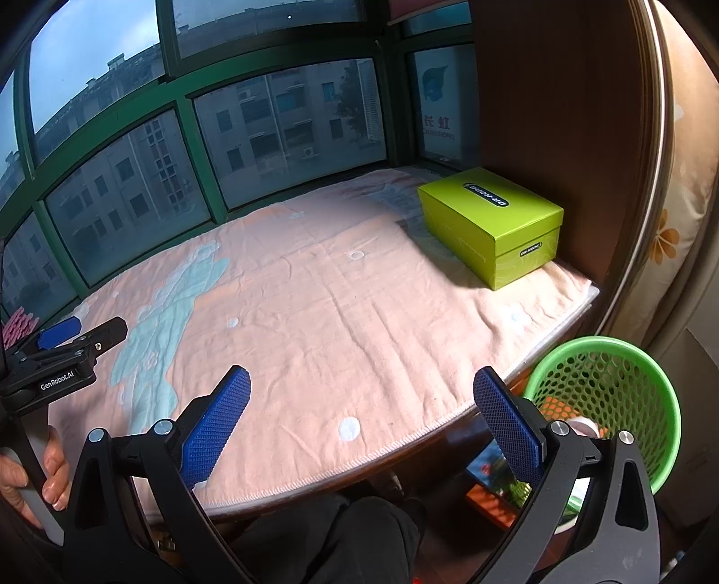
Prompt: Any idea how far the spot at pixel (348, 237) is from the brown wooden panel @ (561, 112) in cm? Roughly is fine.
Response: The distance of the spot at pixel (348, 237) from the brown wooden panel @ (561, 112) is about 43 centimeters.

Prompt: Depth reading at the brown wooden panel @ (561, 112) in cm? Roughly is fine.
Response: Judging by eye, the brown wooden panel @ (561, 112) is 25 centimeters from the camera.

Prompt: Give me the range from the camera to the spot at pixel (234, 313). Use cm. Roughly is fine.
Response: The range from the camera to the spot at pixel (234, 313) is 41 centimeters.

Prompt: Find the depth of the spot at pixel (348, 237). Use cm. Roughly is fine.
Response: Seen from the camera, the spot at pixel (348, 237) lies at a depth of 52 centimeters.

